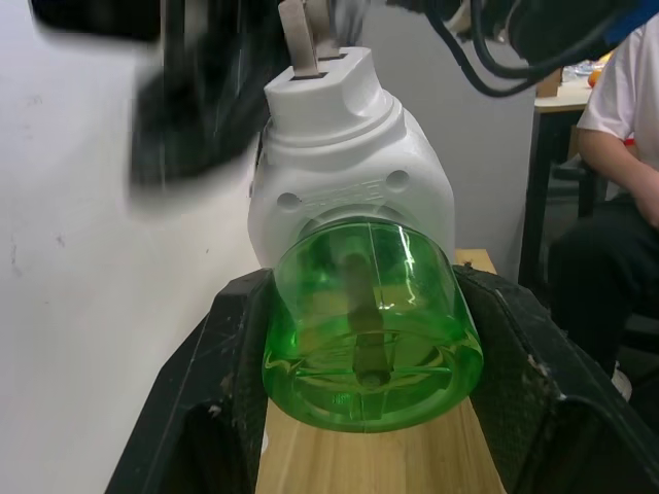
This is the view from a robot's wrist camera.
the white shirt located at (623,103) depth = 89.9 cm
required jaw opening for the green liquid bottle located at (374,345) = 3.9 cm
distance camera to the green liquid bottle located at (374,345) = 7.4 cm
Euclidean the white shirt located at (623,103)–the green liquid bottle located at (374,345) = 111.1 cm
